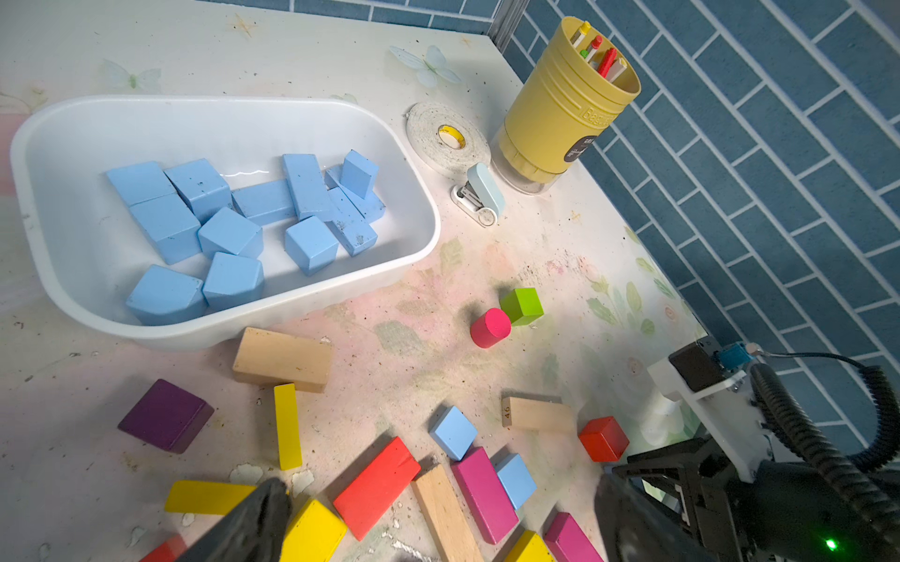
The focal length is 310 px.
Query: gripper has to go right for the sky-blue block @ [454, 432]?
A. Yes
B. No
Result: A
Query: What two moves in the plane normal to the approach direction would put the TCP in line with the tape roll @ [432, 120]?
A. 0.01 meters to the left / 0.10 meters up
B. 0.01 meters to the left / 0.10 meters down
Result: A
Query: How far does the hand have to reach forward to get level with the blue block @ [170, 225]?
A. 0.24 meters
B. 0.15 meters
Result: B
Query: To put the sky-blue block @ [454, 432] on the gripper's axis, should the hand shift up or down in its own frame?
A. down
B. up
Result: A
